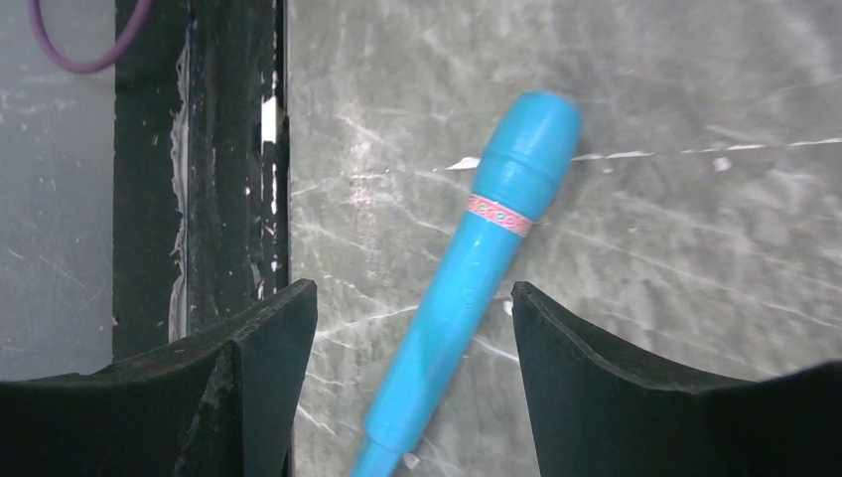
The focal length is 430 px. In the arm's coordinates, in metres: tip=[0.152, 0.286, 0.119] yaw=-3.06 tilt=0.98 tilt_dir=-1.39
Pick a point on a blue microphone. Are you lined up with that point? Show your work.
Blue microphone: at (474, 278)
Where the gripper would land, going straight down: (440, 287)
Gap right in the image ~ 0.018 m
Gap up in the image ~ 0.005 m
Image right, in the arm's axes = (cos(yaw), sin(yaw)) = (cos(-3.06), sin(-3.06)) = (-0.997, -0.082)
Image up, in the arm's axes = (-sin(yaw), cos(yaw)) = (0.082, -0.997)
Move = gap right * image right + gap up * image up = 0.018 * (-0.997, -0.082) + 0.005 * (0.082, -0.997) = (-0.018, -0.006) m
Target = tip + move = (0.152, 0.286) + (-0.018, -0.006) = (0.134, 0.280) m
Length of the move = sqrt((-0.018)**2 + (-0.006)**2) = 0.019 m
Lined up (within 0.02 m)? 0.019 < 0.02, so yes
